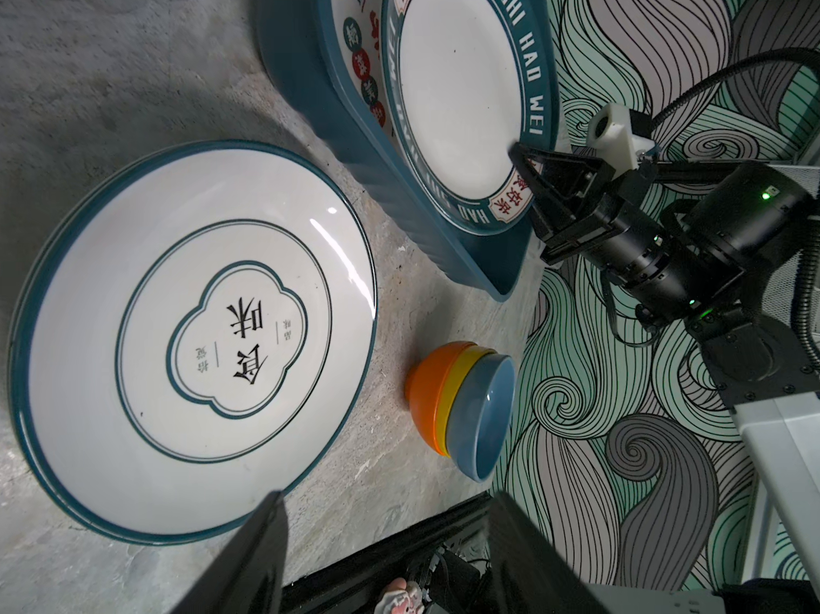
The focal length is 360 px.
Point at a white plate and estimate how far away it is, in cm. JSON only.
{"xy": [195, 318], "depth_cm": 19.0}
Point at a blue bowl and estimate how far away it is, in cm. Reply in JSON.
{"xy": [483, 403], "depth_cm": 31.6}
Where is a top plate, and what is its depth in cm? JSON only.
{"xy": [465, 53], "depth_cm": 27.7}
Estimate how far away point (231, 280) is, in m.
0.202
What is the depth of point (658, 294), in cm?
31.4
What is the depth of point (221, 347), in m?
0.204
